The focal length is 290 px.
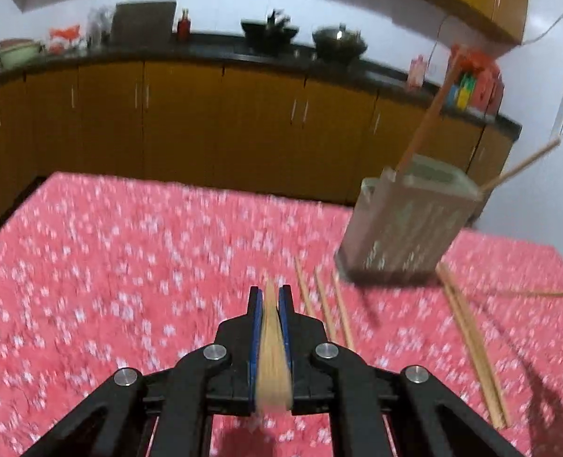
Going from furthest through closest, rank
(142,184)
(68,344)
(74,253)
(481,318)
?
(142,184)
(481,318)
(74,253)
(68,344)

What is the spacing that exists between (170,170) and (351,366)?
150.9 centimetres

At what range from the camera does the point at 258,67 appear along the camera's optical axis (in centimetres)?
115.5

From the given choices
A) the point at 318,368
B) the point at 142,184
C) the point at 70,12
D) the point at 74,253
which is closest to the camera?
the point at 318,368

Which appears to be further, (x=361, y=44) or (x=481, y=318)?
(x=361, y=44)

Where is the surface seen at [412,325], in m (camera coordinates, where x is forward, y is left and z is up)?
(0.290, -0.148, -0.110)

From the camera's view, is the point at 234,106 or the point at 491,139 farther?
the point at 491,139

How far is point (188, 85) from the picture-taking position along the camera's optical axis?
115.7 cm

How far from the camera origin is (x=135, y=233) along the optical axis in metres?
0.318

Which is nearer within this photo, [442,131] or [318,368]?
[318,368]

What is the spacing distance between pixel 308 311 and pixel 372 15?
197.3 centimetres

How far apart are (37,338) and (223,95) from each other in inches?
49.47

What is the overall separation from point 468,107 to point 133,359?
2224 mm

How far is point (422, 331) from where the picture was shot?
28.5 cm

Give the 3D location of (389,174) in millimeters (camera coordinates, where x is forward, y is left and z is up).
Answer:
(243, -97, 47)

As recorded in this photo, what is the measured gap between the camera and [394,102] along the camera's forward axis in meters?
1.306

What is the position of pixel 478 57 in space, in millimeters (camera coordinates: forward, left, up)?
(1480, -1463, 1233)

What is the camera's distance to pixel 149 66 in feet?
3.516

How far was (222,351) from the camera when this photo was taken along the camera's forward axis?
7.4cm

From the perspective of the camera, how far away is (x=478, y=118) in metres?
1.382

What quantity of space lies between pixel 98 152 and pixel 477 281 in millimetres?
1635

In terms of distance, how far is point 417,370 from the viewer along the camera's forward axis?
6.5 cm

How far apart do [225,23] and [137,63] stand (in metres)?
0.704
